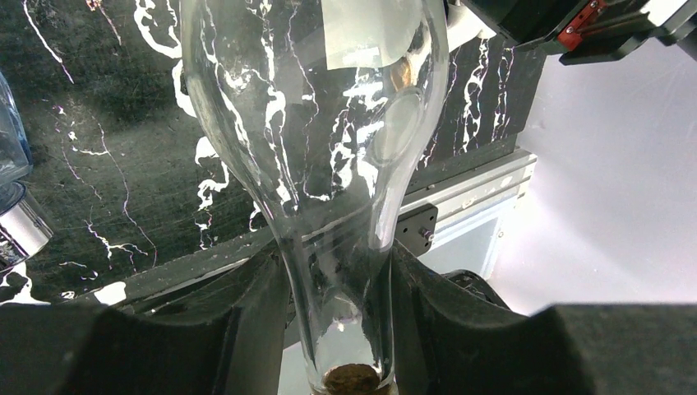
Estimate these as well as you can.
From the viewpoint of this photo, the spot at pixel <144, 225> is 22.9 cm away.
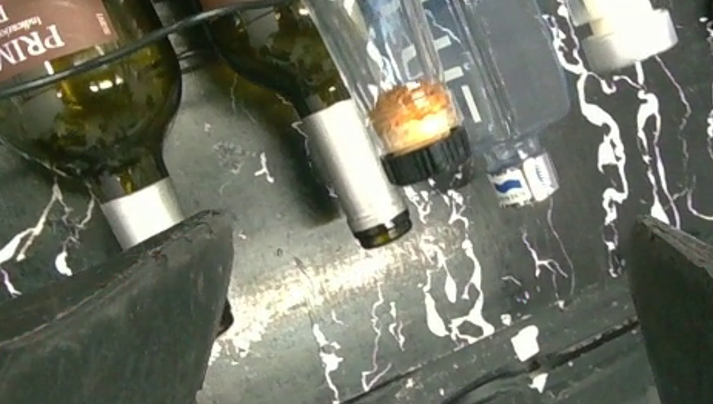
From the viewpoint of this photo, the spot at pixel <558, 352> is 41.9 cm away.
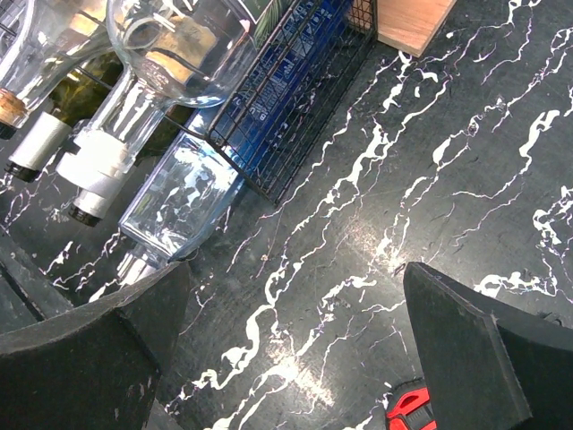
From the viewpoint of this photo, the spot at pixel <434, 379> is 11.3 cm away.
